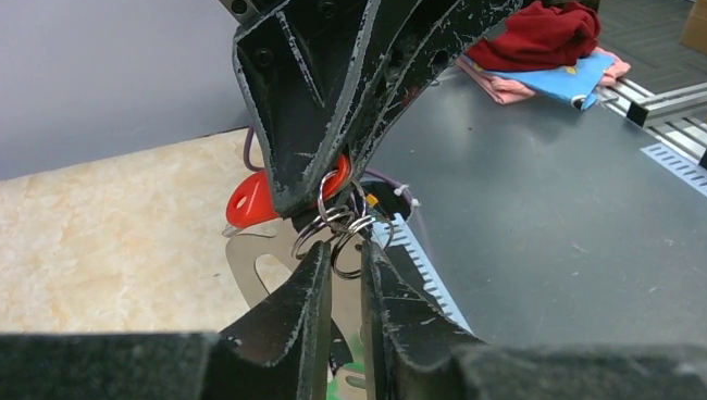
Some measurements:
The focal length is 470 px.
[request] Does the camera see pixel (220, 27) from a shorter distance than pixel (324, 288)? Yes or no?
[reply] no
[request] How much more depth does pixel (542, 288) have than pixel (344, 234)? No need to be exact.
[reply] 12 in
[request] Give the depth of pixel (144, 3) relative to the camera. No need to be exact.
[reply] 24 in
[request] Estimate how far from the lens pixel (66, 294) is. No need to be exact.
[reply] 19 in
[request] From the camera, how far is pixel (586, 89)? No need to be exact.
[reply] 27 in
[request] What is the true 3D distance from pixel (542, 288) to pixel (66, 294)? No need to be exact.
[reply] 19 in
